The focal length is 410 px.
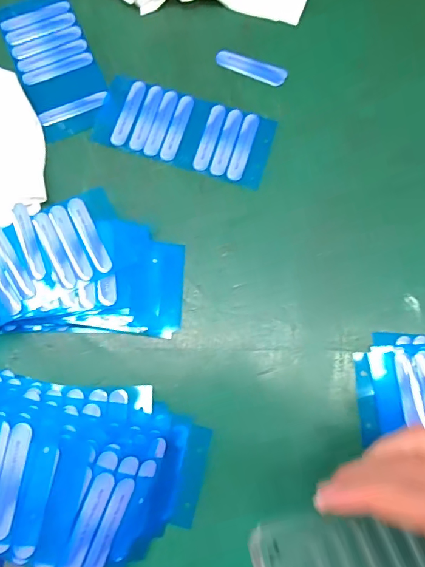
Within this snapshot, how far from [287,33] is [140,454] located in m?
0.306

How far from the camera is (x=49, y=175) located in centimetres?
27.4

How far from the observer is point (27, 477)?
0.196 metres

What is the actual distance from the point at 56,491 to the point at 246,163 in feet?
0.739

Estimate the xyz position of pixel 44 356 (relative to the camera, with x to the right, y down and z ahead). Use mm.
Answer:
(-103, 45, 252)

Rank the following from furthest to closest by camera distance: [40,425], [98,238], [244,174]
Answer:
[244,174]
[98,238]
[40,425]

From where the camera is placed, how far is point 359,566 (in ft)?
0.586

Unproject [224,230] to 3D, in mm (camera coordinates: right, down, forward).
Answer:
(8, -35, 274)

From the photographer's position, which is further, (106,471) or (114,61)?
(114,61)

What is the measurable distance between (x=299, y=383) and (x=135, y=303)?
111 mm

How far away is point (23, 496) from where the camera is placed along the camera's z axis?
0.195m

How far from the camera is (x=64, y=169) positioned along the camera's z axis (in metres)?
0.276

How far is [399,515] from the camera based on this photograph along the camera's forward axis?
15.5cm

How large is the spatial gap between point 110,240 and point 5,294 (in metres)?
0.069

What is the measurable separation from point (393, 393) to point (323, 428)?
0.156 ft

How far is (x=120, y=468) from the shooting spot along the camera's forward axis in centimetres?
21.3

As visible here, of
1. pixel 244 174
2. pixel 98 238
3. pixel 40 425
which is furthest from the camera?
pixel 244 174

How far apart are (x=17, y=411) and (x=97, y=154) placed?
17.0 centimetres

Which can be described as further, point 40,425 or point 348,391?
point 348,391

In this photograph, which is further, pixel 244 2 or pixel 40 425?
pixel 244 2

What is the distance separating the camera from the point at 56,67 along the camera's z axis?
0.967ft

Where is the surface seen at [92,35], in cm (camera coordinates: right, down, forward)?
(-8.8, -18.1, 30.2)

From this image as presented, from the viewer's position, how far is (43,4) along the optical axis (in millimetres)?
308
